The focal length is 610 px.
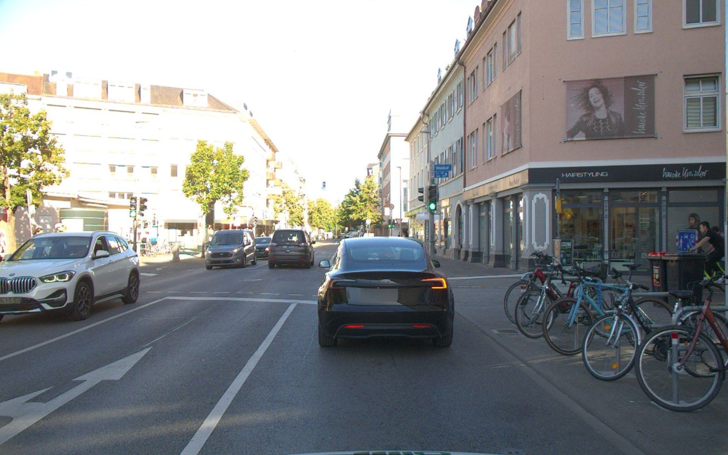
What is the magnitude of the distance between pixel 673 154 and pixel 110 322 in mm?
18808

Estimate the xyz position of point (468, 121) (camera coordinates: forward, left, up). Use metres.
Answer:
(34.36, -5.51, 5.48)

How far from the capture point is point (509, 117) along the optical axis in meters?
25.6

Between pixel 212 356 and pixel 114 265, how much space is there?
6.07 meters

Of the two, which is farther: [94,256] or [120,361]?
[94,256]

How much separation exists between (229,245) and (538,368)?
23.5 m

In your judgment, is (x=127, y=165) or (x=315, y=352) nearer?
(x=315, y=352)

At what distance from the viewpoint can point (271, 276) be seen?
21.4 meters

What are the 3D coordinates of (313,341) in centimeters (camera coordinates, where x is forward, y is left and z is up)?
(883, 82, -161)

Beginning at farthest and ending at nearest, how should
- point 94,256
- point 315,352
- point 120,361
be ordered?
point 94,256, point 315,352, point 120,361

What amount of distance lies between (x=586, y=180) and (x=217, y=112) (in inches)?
2571

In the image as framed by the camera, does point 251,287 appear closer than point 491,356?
No

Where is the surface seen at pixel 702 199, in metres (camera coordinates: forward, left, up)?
(21.19, -11.49, 0.81)

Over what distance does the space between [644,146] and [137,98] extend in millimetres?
69727

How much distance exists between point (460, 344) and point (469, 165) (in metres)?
27.1

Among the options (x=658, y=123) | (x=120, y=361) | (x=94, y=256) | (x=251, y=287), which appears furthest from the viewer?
(x=658, y=123)

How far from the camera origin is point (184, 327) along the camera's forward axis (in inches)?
388

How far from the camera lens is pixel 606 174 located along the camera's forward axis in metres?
21.7

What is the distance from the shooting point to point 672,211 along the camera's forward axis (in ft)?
70.7

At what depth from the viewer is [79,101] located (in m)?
72.4

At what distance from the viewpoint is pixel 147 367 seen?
277 inches

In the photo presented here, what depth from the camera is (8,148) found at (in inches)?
1062

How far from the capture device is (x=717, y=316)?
541 centimetres
